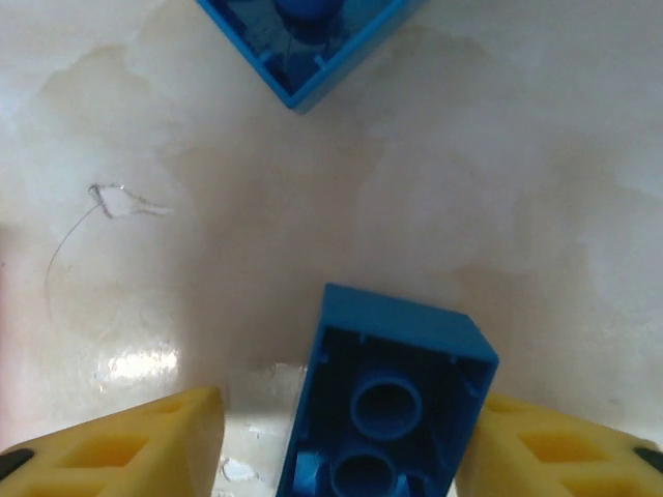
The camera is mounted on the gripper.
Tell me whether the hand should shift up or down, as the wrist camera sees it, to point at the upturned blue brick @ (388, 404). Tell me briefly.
Head up to aim at the upturned blue brick @ (388, 404).
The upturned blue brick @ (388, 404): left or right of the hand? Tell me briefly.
Going by the photo, right.
